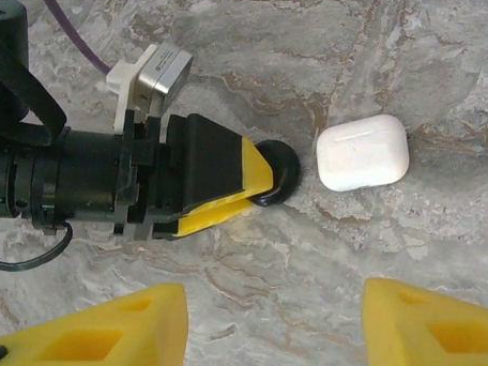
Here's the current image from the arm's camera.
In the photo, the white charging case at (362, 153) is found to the right of the gripper.
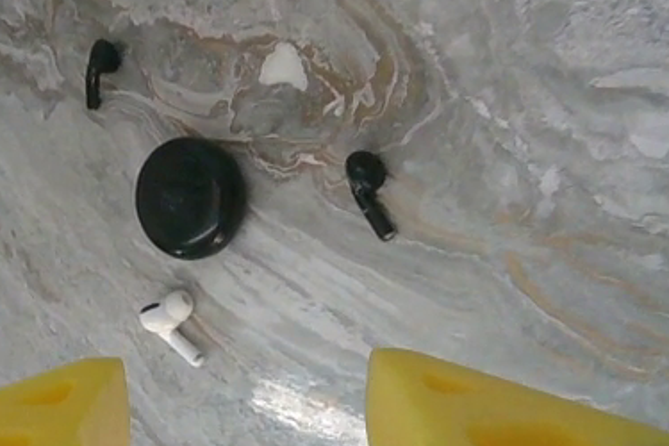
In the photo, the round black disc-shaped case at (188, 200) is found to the left of the gripper.
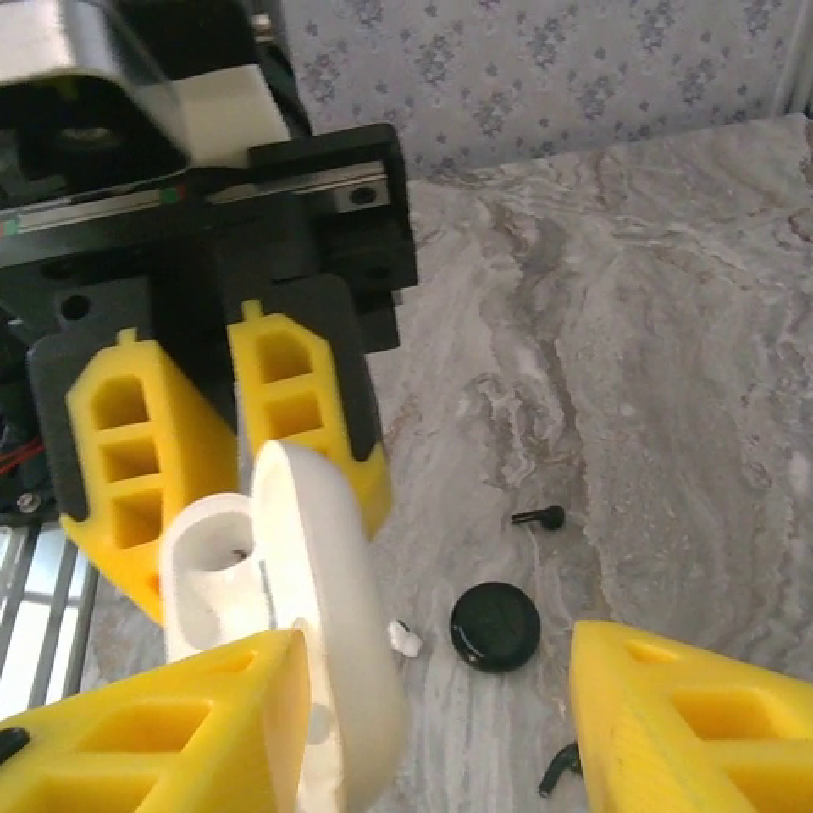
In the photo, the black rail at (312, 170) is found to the left of the gripper.
